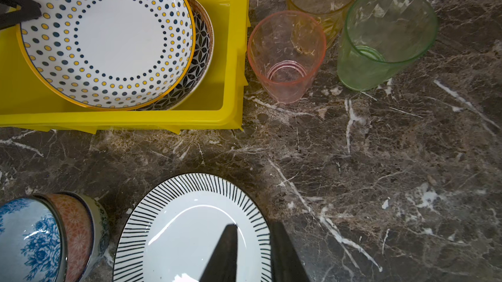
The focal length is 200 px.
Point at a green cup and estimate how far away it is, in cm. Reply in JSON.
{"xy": [370, 61], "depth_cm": 19.2}
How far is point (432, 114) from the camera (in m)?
0.252
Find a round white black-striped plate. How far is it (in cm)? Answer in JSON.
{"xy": [179, 220], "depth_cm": 25.6}
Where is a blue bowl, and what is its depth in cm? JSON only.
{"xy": [23, 262], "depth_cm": 24.4}
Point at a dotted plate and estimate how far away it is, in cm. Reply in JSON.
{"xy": [108, 44], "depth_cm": 28.2}
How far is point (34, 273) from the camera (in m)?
0.242
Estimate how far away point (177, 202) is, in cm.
26.0
